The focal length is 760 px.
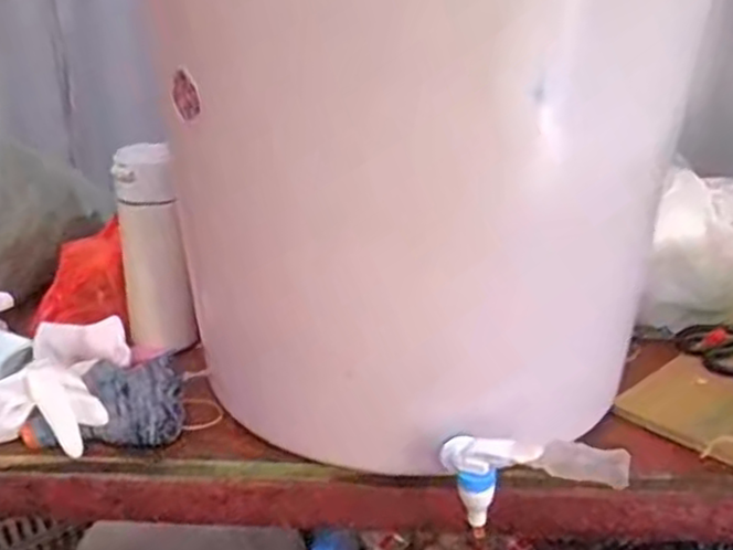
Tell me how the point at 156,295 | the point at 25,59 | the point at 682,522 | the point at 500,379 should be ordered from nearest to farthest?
the point at 682,522 < the point at 156,295 < the point at 500,379 < the point at 25,59

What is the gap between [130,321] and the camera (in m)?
0.749

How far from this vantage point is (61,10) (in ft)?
3.647

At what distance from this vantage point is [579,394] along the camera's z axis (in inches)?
34.85

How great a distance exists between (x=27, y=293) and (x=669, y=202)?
0.674 m

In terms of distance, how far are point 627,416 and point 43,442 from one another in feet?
1.536

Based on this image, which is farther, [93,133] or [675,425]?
[93,133]

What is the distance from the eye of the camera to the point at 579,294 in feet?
2.600

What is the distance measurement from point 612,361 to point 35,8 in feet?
3.086

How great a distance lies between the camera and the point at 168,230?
71.2 centimetres

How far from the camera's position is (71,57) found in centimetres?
114.2

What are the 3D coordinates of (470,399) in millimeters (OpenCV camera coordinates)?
(128, 153, 939)

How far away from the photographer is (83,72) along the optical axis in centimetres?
115.0

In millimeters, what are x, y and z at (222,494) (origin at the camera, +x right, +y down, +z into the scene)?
(-109, 166, 579)

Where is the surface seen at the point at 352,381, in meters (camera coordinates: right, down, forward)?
(-0.018, 0.140, 1.000)

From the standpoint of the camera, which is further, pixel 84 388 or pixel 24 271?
pixel 24 271

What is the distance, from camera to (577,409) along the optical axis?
35.55 inches

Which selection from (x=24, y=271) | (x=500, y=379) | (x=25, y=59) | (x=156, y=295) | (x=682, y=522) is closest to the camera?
(x=682, y=522)

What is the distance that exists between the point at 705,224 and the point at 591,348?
177 millimetres

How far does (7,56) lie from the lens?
116.1cm

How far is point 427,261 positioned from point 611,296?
0.687 feet

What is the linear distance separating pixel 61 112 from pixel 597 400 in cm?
89.6

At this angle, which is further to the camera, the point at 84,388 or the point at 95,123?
the point at 95,123
